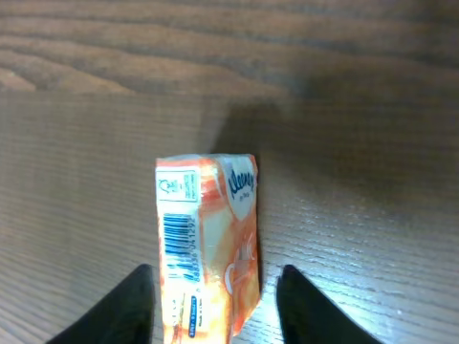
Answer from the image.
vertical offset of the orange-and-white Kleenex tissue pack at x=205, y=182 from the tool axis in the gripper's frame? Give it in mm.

up 24

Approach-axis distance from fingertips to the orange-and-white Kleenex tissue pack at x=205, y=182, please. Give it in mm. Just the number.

19

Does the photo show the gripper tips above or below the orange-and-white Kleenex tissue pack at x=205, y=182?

below

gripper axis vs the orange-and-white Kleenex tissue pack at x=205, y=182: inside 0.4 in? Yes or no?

no

